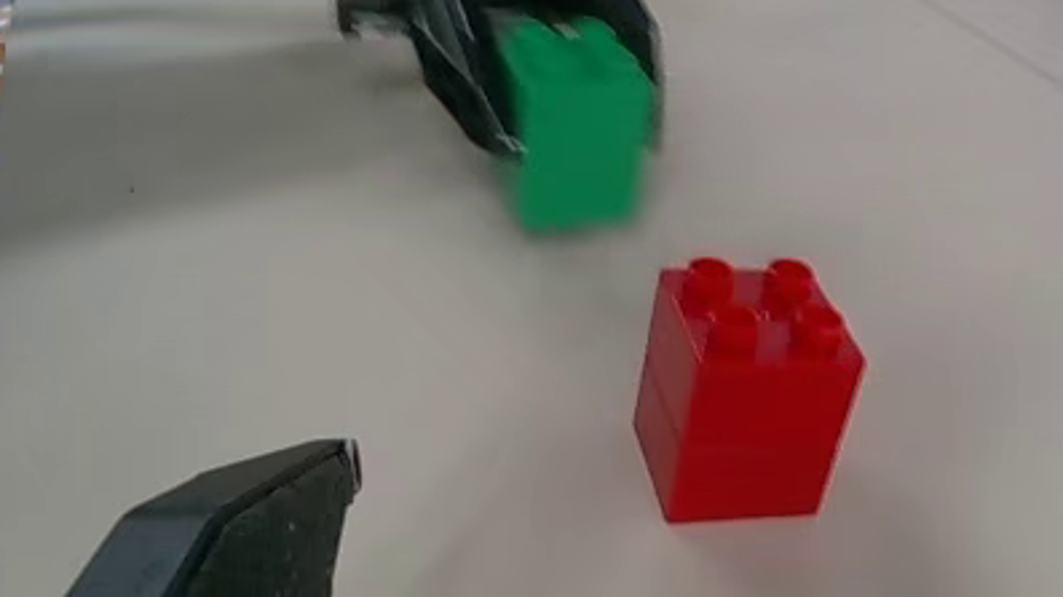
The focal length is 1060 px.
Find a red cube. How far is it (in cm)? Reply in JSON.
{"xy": [745, 392], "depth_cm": 18.6}
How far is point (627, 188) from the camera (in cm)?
28.0
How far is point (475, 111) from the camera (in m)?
0.27
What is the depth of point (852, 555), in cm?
20.3
